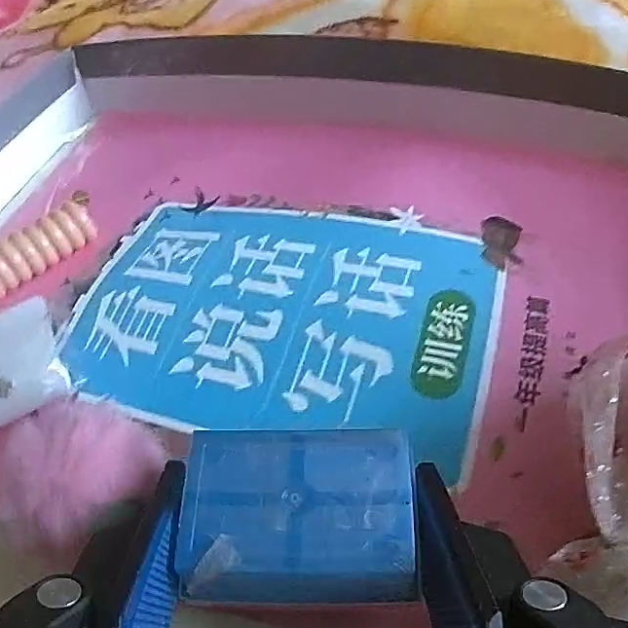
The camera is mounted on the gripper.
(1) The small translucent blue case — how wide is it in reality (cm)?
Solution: 4
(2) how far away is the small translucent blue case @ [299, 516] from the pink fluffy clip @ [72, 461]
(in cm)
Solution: 5
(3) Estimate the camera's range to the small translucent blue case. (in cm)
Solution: 10
